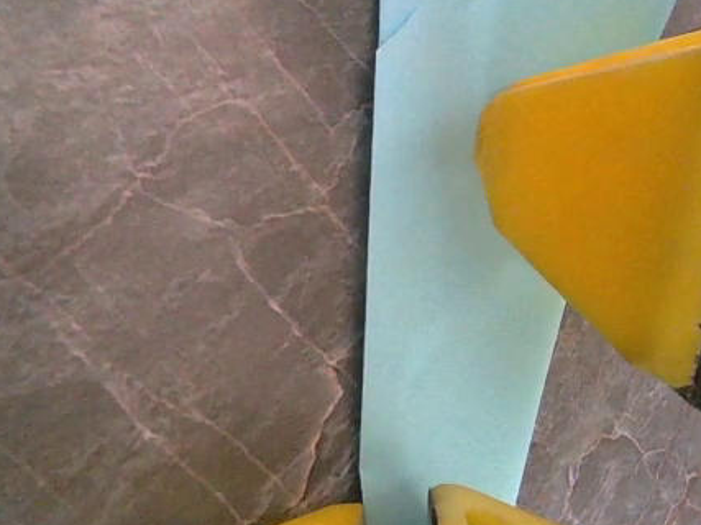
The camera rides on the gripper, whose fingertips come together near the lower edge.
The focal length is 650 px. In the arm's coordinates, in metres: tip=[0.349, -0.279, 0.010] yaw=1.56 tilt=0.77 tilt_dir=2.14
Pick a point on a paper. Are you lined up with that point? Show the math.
Paper: at (453, 301)
Spot straight below the gripper: (390, 516)
Error right in the picture: about 0.014 m
Error up in the picture: about 0.031 m
Picture right, in the arm's axes = (cos(yaw), sin(yaw)) = (cos(1.56), sin(1.56)) = (0.011, 1.000)
Picture up, in the arm's axes = (-sin(yaw), cos(yaw)) = (-1.000, 0.011)
Move = error right * picture right + error up * picture up = 0.014 * (0.011, 1.000) + 0.031 * (-1.000, 0.011) = (-0.031, 0.014) m
Goal = tip + move = (0.349, -0.279) + (-0.031, 0.014) = (0.318, -0.265) m
Distance to move = sqrt((-0.031)^2 + 0.014^2) = 0.034 m
Lined up (within 0.02 m)? 0.034 >= 0.02, so no
